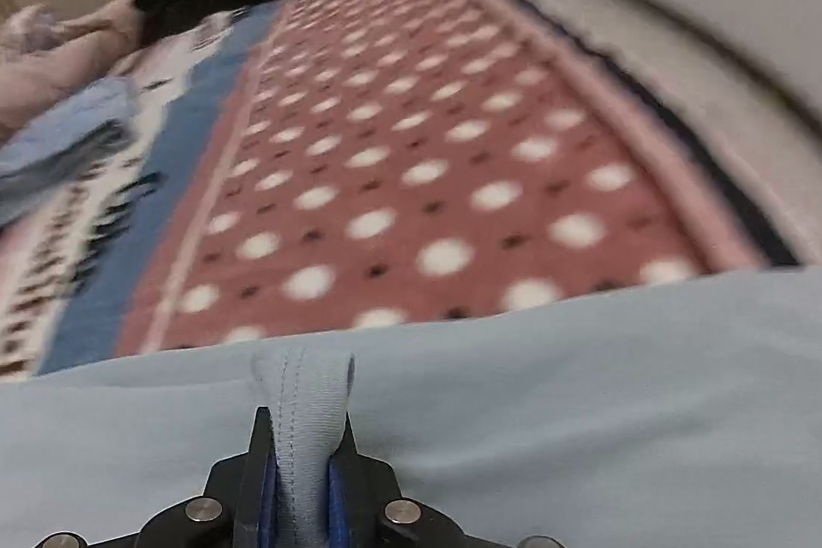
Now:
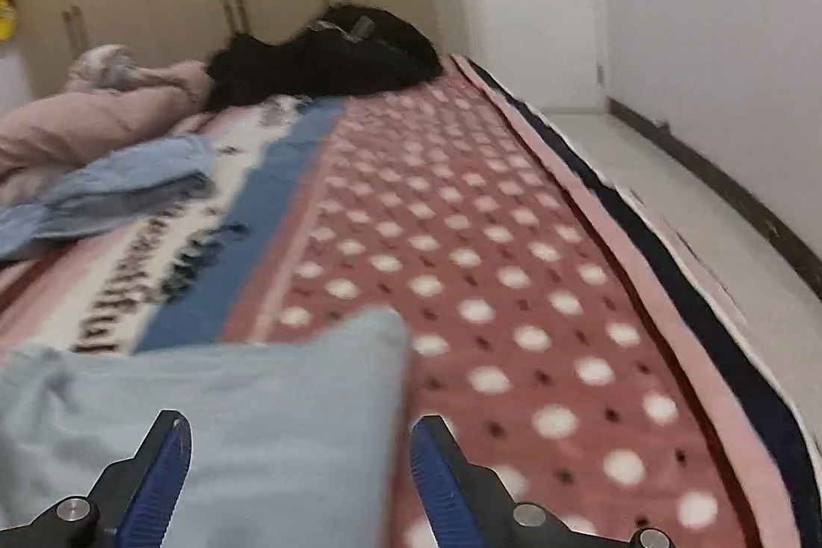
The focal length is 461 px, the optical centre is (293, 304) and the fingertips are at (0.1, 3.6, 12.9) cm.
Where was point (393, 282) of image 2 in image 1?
[327, 222]
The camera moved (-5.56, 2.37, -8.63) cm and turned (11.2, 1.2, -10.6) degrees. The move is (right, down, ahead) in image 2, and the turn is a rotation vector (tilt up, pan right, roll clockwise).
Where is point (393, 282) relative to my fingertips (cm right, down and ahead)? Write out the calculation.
Match in image 1: (327, 222)
Lens distortion: small
Without the rotation = (327, 222) rotated by (-11.2, -1.2, 10.6) degrees = (323, 319)
Disparity in x = 323 − 393 = -70 px
Pixels from centre = 323 − 293 = 30 px
Depth = (focal length × move right − pixels from centre × move ahead) ÷ disparity = (461 × (-5.56) − 30 × (-8.63)) ÷ (-70) = (-2563.16 − (-258.9)) ÷ (-70) = -2304.26 ÷ (-70) = 32.9 cm
Right of the camera ≈ 7.3 cm
Down from the camera ≈ -1.6 cm
Offset = (right, down, depth) − fingertips = (7.3, -1.6, 32.9) − (0.1, 3.6, 12.9) = (7.2, -5.2, 20.0) cm
Between the fingers? no
